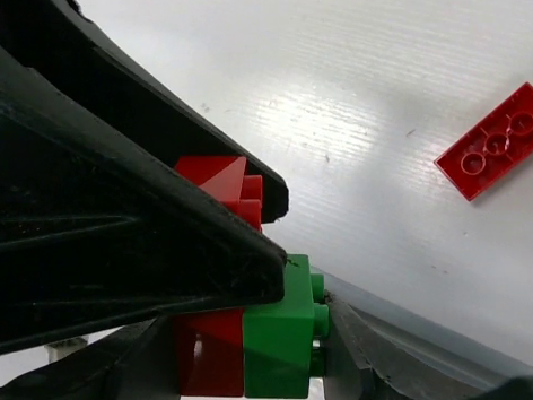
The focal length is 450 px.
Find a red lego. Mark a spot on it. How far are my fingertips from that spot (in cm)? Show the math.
Where the fingertips would meet: at (253, 302), depth ≈ 14.9 cm
Red lego: at (525, 119), depth ≈ 24.3 cm
Forward = object depth − fingertip depth = 24.3 − 14.9 = 9.4 cm
Right of the fingertips ≈ 14.7 cm
Down from the fingertips ≈ -8.9 cm
Straight-line distance = √(forward² + right² + down²) = √(9.4² + 14.7² + (-8.9)²) = 19.6 cm
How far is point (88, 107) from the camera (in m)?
0.12
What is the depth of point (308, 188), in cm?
32.2
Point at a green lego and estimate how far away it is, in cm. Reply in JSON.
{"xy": [279, 330], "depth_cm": 11.4}
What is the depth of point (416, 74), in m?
0.29
